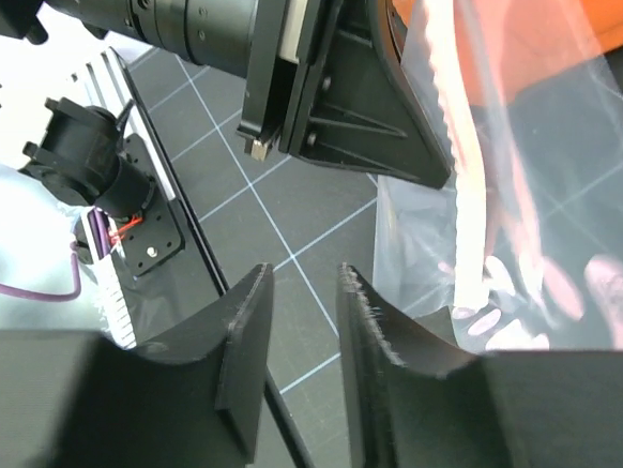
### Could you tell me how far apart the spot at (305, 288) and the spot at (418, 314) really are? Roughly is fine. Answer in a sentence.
My estimate is 11 centimeters.

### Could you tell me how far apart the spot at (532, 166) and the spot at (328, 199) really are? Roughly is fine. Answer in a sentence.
My estimate is 19 centimeters.

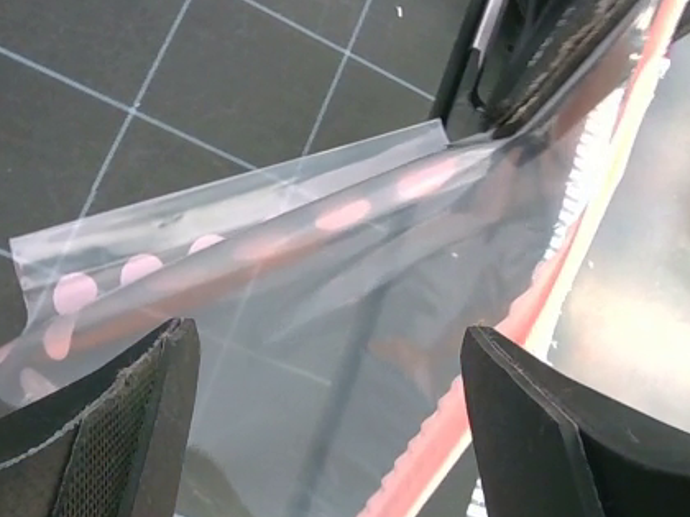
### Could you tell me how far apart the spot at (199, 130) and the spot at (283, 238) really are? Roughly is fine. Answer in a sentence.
My estimate is 9 centimeters.

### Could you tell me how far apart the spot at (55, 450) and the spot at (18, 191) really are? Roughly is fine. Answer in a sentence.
My estimate is 34 centimeters.

